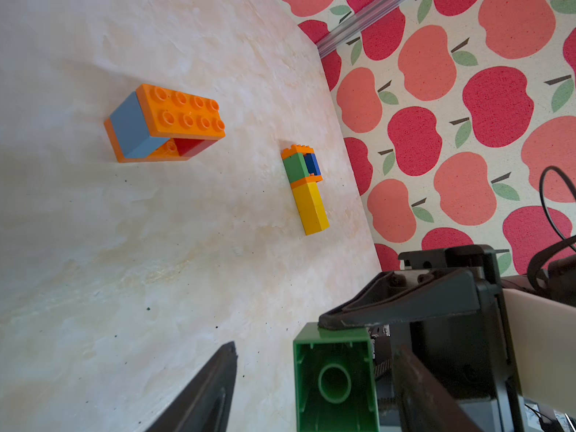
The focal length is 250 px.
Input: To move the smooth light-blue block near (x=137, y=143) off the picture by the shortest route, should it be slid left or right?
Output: Left.
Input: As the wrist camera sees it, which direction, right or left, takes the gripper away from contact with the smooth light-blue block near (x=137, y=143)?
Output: Right.
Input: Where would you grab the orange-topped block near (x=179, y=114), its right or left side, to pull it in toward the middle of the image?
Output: Right.
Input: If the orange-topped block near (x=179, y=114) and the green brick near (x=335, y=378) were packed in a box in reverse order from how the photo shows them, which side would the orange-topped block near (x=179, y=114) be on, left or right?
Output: Right.
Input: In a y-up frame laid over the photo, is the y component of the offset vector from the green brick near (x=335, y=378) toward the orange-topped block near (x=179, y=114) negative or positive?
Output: Positive.
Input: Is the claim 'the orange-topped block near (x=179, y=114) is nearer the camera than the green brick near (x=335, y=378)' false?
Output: Yes.
